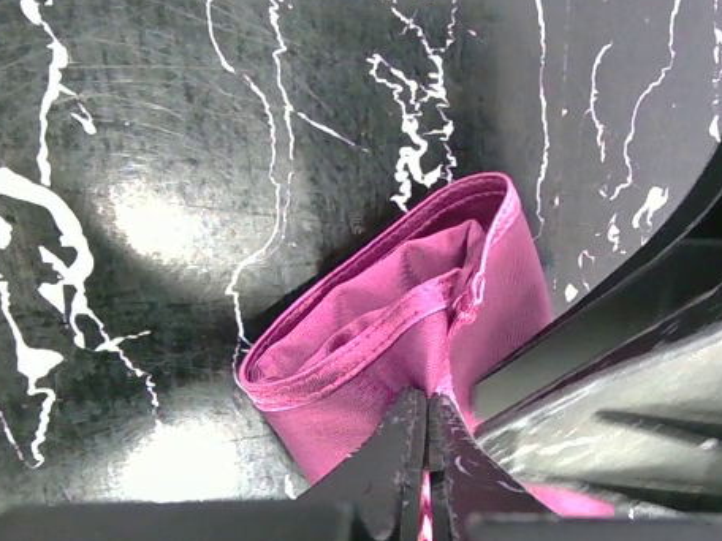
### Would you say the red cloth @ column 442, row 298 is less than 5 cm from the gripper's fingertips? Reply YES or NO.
YES

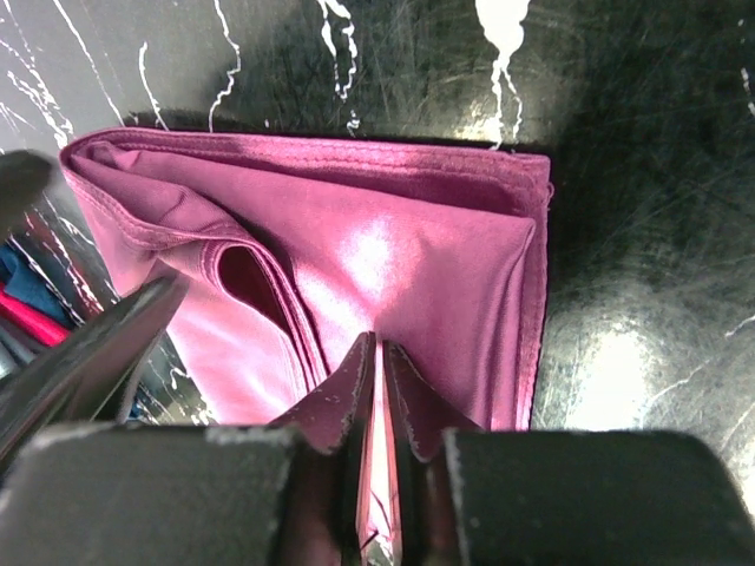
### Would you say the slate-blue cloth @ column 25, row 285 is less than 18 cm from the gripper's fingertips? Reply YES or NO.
NO

